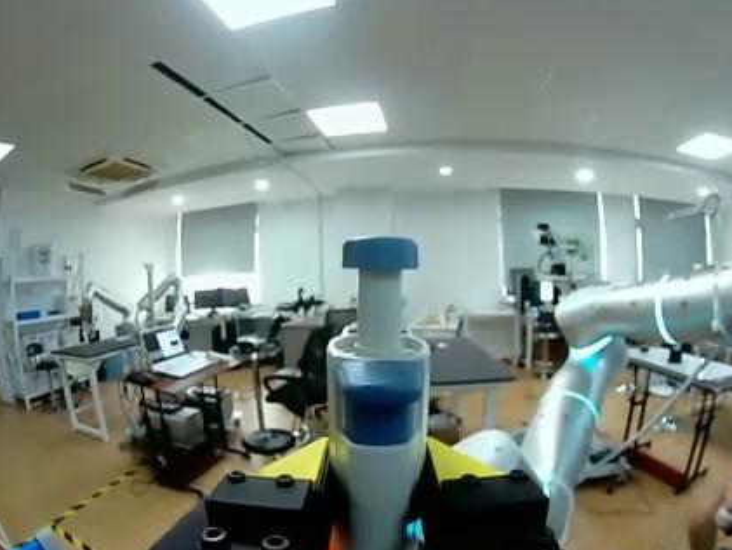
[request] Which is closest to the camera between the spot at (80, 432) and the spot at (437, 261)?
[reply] the spot at (80, 432)
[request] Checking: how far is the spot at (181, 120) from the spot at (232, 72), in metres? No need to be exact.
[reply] roughly 0.9 meters
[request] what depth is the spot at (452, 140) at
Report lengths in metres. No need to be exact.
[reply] roughly 3.5 meters
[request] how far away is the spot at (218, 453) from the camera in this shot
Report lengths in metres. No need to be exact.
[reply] roughly 2.3 meters
